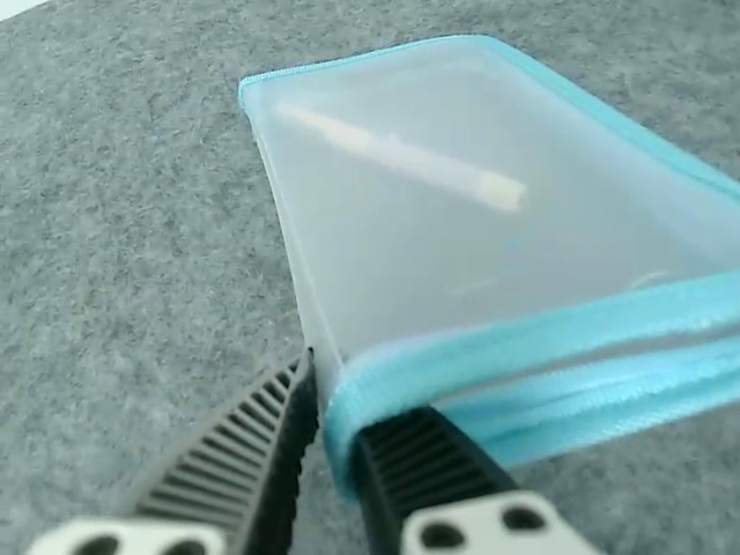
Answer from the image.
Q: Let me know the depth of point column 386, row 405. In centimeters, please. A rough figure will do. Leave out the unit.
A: 10
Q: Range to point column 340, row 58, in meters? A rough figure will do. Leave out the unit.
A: 0.25
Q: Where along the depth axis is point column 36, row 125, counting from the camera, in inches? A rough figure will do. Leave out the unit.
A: 10
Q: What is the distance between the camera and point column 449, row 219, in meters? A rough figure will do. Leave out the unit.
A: 0.19
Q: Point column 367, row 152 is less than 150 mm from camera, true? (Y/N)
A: N.
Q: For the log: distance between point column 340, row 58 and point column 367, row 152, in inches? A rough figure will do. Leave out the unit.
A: 3
